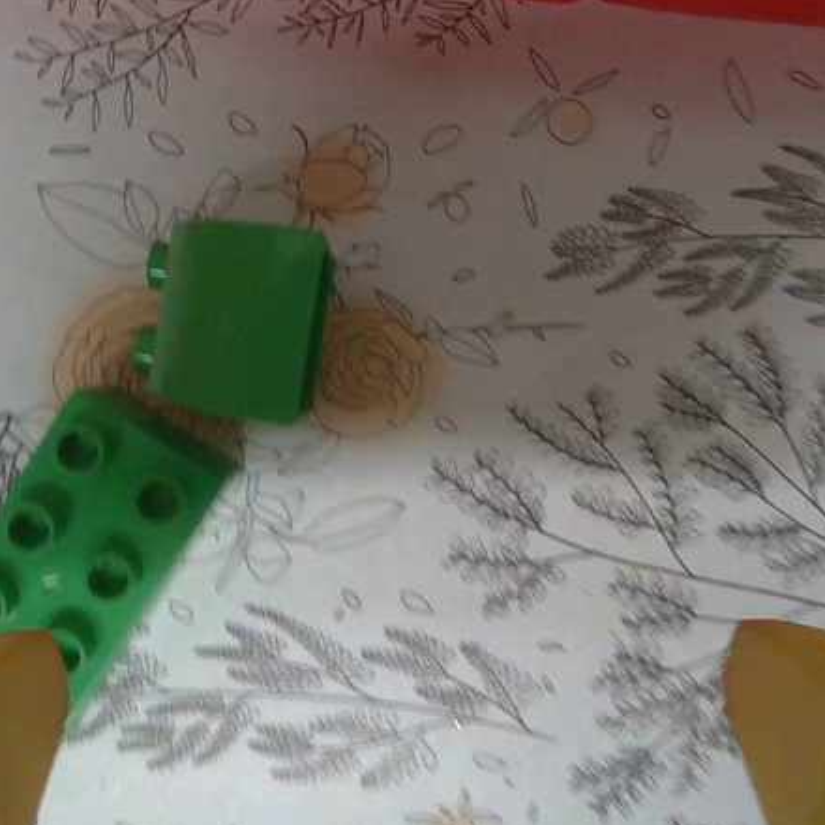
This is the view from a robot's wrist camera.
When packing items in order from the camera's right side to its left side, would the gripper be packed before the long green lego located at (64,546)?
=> Yes
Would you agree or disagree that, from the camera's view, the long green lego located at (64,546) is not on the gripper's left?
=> Disagree
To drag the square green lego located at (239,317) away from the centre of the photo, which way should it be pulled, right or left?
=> Left
